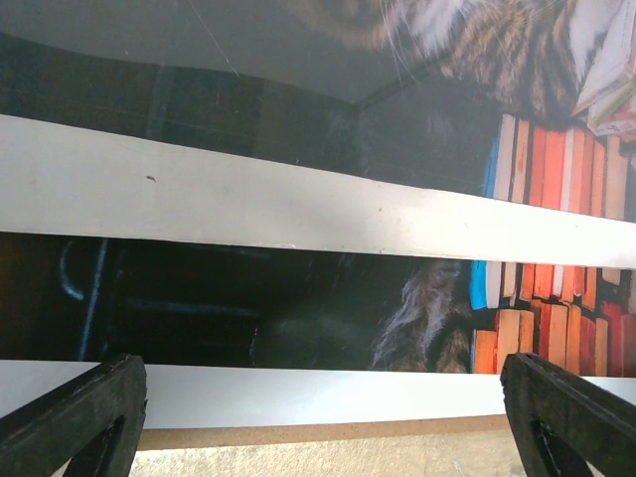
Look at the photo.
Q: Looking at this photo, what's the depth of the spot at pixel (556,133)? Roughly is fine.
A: 18 centimeters.
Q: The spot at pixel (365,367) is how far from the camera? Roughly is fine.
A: It's 13 centimeters away.
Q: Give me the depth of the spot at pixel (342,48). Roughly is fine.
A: I'd estimate 13 centimeters.
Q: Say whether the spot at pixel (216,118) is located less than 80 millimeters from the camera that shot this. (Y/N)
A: N
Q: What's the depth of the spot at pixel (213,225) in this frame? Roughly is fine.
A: Close to 11 centimeters.
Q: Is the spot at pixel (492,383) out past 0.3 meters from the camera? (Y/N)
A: N
